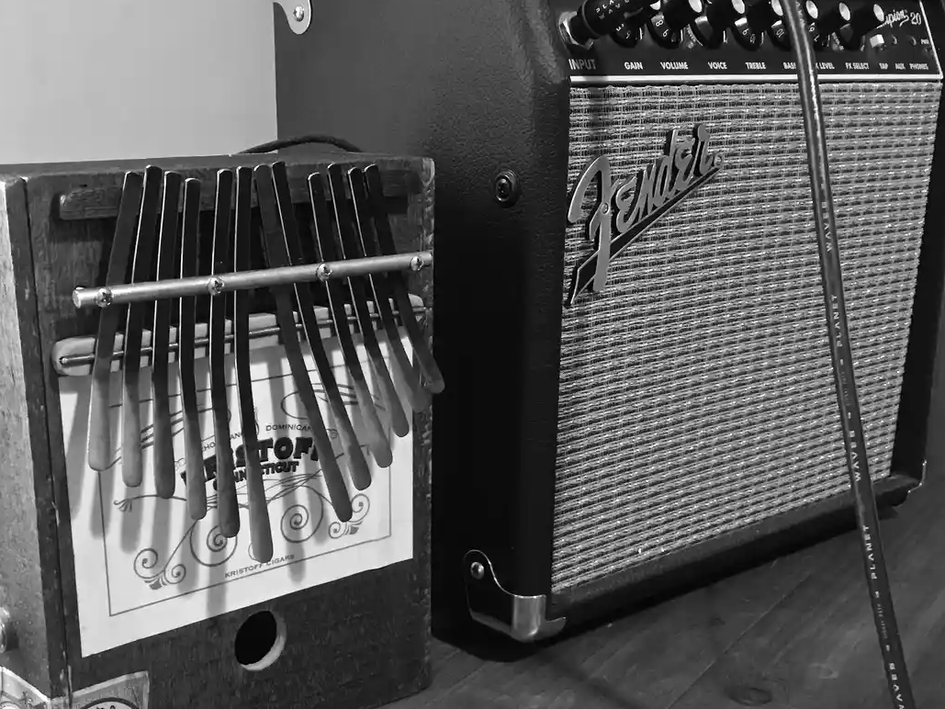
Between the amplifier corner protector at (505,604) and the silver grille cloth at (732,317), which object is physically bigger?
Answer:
the silver grille cloth
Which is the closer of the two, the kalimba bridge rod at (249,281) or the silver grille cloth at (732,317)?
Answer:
the kalimba bridge rod
